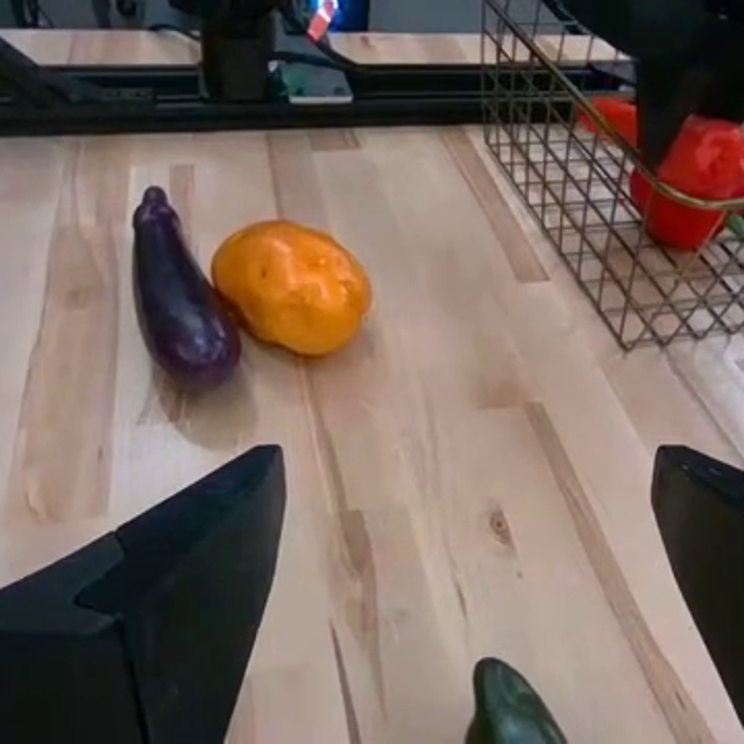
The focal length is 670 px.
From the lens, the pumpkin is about 13.3 inches away.
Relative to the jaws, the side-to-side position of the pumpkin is 3.0 inches left.
